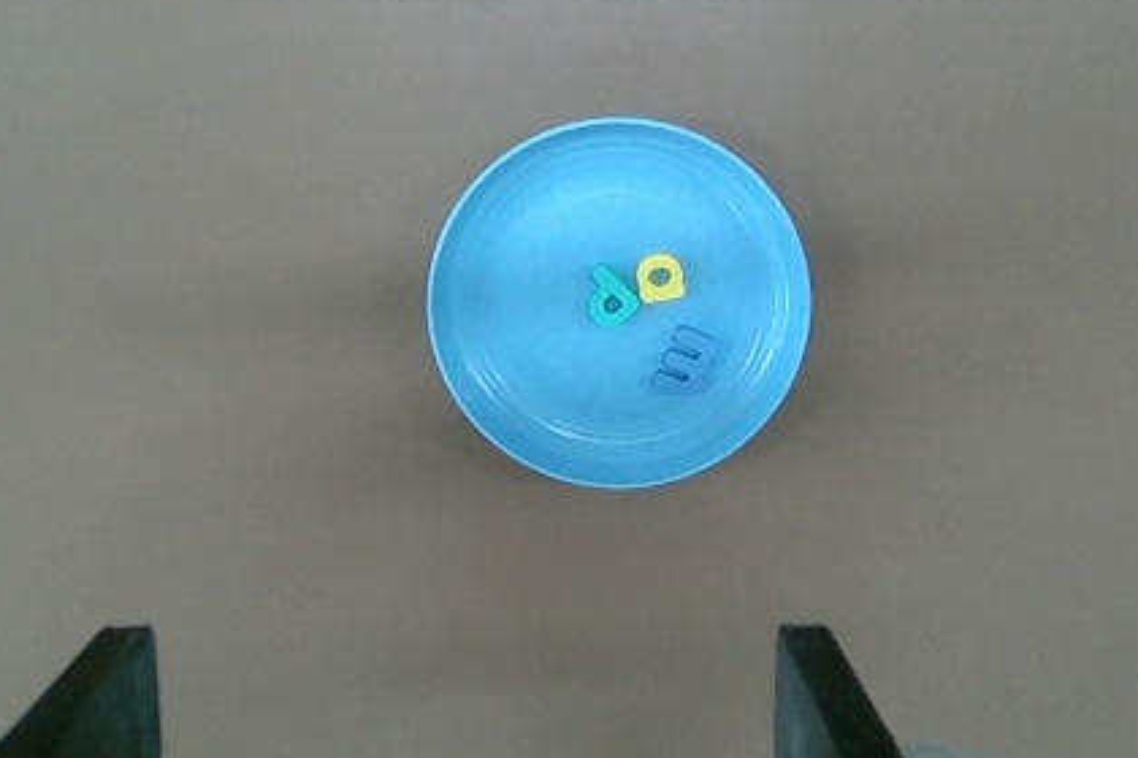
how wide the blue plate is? About 19.8 cm.
